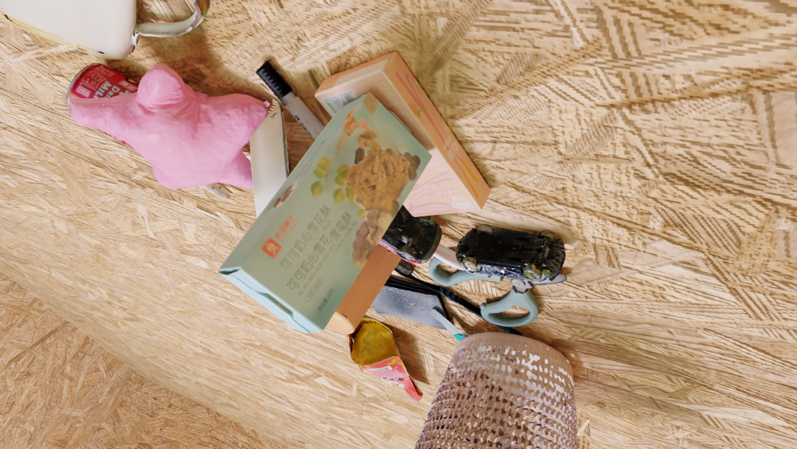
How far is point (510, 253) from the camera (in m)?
0.524
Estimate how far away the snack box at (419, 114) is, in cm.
49.5
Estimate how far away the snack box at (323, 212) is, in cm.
42.9
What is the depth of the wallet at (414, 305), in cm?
76.7
